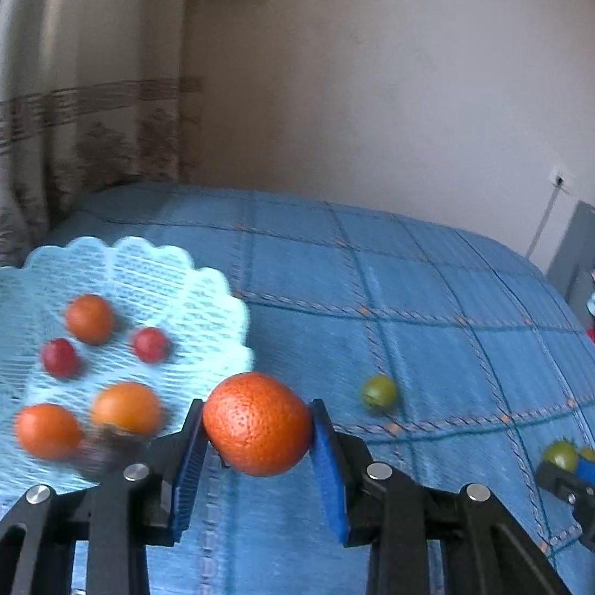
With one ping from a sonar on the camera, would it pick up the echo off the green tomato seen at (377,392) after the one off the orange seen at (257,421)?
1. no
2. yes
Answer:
2
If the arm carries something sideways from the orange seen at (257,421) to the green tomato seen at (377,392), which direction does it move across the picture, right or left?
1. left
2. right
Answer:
2
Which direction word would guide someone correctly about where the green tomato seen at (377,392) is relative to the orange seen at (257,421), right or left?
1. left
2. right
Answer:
2
